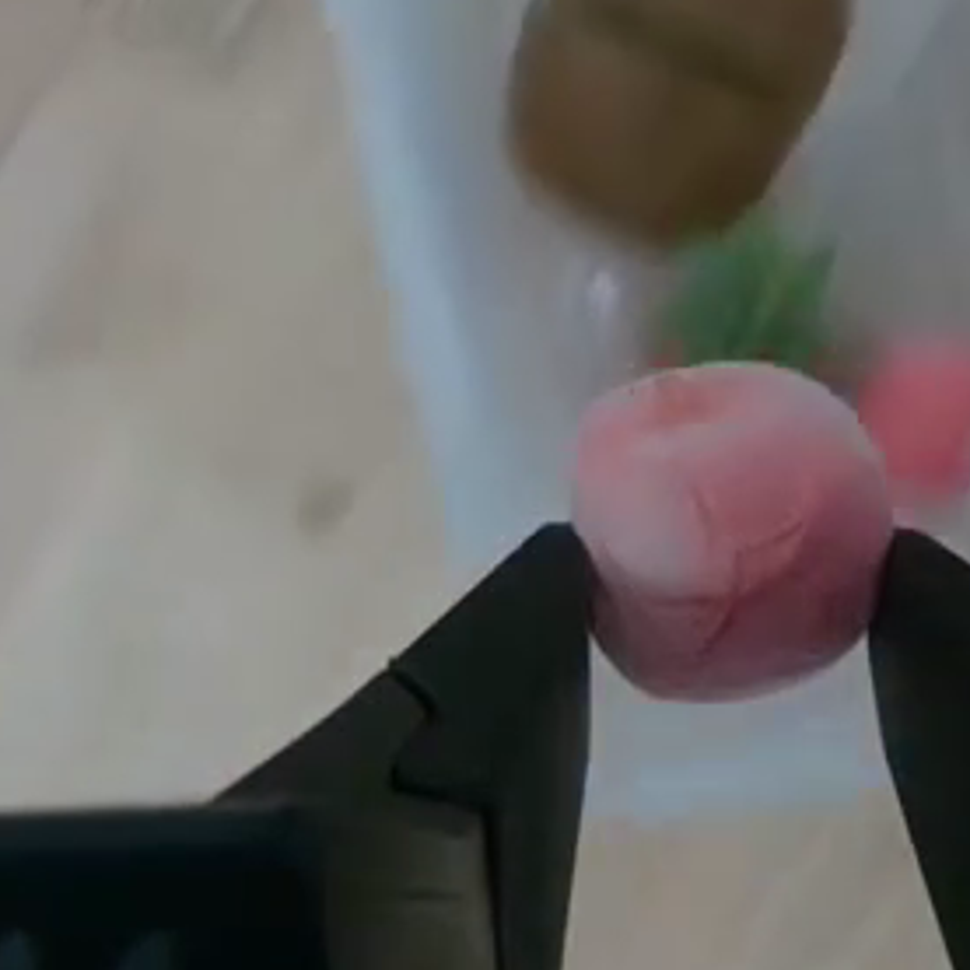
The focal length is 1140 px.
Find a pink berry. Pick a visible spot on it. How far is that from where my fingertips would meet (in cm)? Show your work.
Where the fingertips would meet: pixel (748, 590), depth ≈ 11.0 cm
Pink berry: pixel (730, 499), depth ≈ 9.8 cm
Ahead = object depth − fingertip depth = 9.8 − 11.0 = -1.2 cm
Right of the fingertips ≈ -0.3 cm
Down from the fingertips ≈ -1.0 cm
Total distance = √(ahead² + right² + down²) = √((-1.2)² + (-0.3)² + (-1.0)²) = 1.6 cm
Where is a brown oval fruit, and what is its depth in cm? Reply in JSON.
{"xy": [691, 8], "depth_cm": 17.3}
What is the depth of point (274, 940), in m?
0.04
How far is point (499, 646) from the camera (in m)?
0.08
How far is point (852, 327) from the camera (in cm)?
22.2
